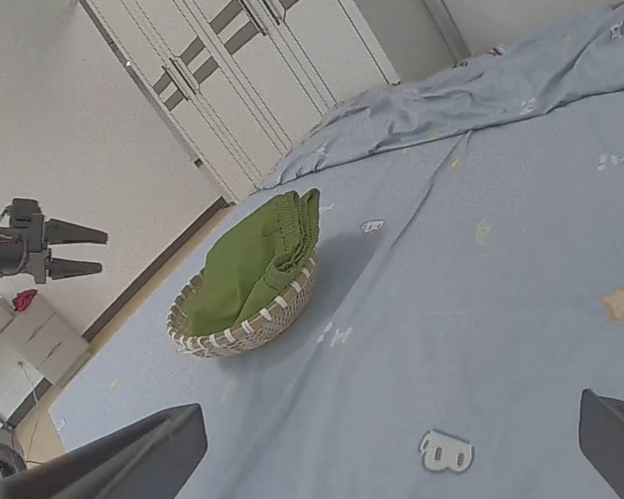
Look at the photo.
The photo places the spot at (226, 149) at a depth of 7.8 feet.
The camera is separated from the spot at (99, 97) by 10.4 feet.
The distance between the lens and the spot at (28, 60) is 9.3 feet.
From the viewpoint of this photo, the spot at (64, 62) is 9.8 feet away.
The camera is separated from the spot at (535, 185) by 1.6 feet.
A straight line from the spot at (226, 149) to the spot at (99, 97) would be 5.5 feet long.
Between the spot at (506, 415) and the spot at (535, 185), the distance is 1.1 feet.
